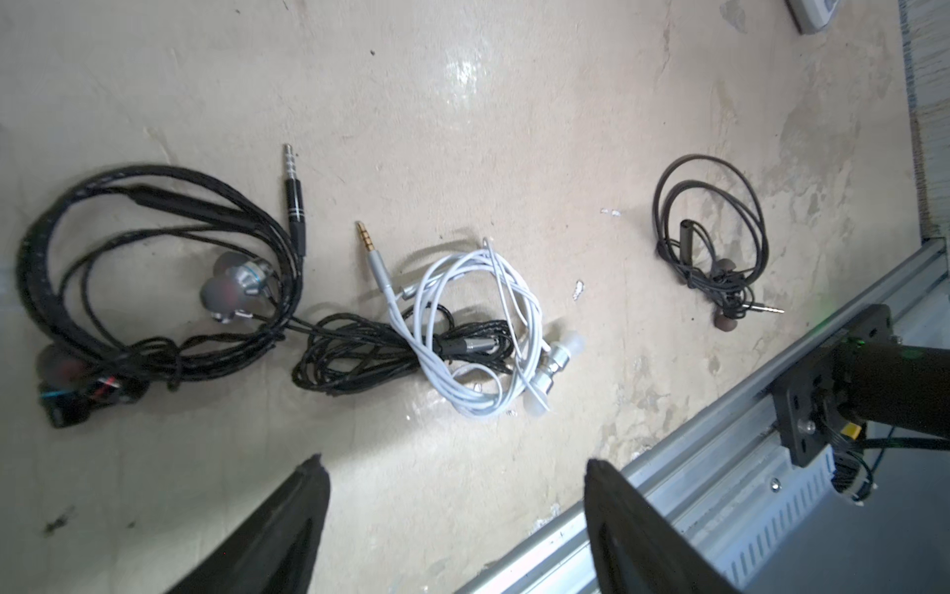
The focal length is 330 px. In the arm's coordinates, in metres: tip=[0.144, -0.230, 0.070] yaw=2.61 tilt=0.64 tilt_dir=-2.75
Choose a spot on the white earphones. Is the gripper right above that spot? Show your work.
White earphones: pixel (430, 365)
Going straight down, the gripper lands at: (406, 412)
Error right in the picture ≈ 0.004 m
Error up in the picture ≈ 0.023 m
Picture right, in the arm's axes = (cos(yaw), sin(yaw)) = (cos(2.61), sin(2.61)) = (-0.862, 0.507)
Picture up, in the arm's axes = (-sin(yaw), cos(yaw)) = (-0.507, -0.862)
Move = error right · picture right + error up · picture up = 0.004 · (-0.862, 0.507) + 0.023 · (-0.507, -0.862) = (-0.015, -0.018) m
Target = tip + move = (0.144, -0.230) + (-0.015, -0.018) = (0.129, -0.248) m
Distance to move = √((-0.015)² + (-0.018)²) = 0.023 m
Lined up (within 0.02 m)? 0.023 ≥ 0.02, so no
